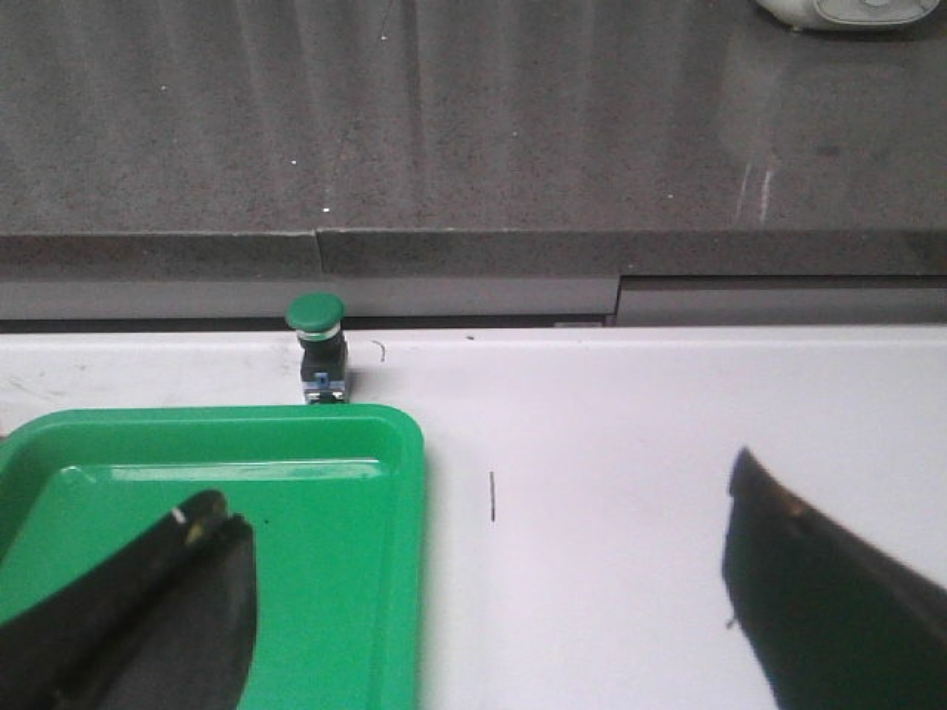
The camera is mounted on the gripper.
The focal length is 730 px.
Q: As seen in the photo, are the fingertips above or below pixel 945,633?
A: Above.
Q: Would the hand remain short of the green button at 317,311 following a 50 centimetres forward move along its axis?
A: No.
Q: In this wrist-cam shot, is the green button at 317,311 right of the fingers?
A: No.
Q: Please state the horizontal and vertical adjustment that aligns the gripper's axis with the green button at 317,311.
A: 10.5 centimetres to the left, 8.1 centimetres down.
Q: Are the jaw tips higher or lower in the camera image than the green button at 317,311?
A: Lower.
